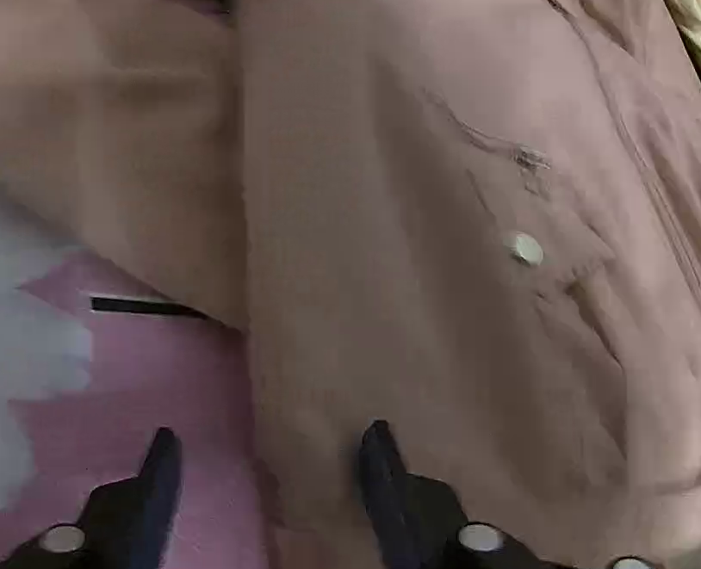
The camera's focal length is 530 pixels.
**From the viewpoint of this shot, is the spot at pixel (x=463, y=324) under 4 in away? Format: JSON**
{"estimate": false}

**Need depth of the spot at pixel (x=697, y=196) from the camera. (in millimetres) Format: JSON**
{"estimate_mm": 354}

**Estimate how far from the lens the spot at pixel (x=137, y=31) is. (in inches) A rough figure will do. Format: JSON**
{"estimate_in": 8}

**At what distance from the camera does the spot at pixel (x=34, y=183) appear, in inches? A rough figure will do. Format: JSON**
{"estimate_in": 6}

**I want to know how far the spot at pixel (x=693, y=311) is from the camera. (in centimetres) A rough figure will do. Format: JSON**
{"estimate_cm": 28}

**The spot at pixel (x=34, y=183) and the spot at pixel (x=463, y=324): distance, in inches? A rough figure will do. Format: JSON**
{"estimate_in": 6}

